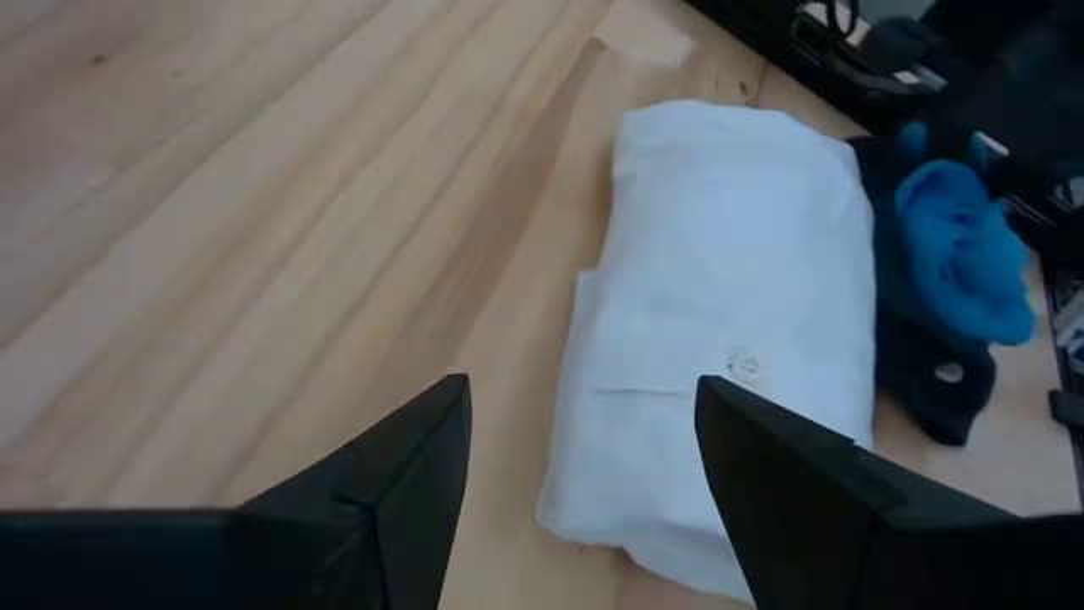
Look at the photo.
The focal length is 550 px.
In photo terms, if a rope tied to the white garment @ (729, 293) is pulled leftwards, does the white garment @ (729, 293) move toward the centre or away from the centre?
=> toward the centre
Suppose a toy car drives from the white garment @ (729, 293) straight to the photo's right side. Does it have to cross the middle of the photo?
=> no
